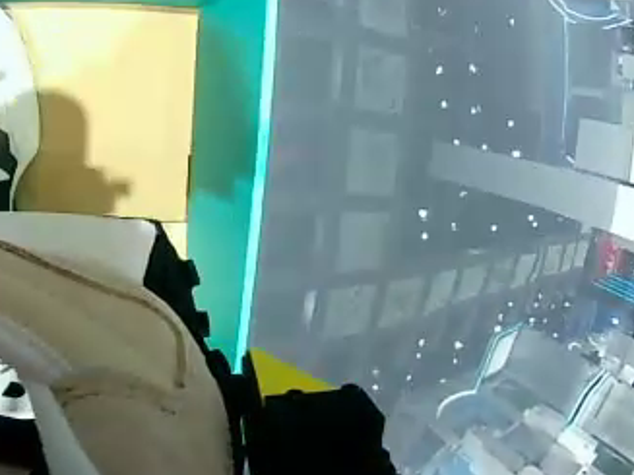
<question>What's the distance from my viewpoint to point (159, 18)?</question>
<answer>~319 millimeters</answer>
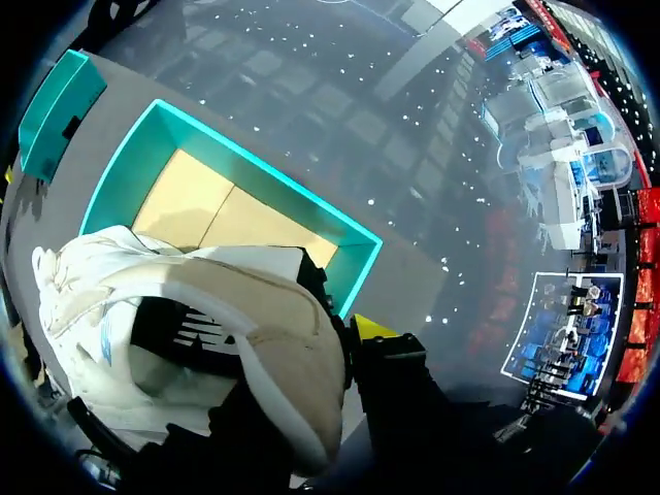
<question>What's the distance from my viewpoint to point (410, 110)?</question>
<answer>~472 millimeters</answer>
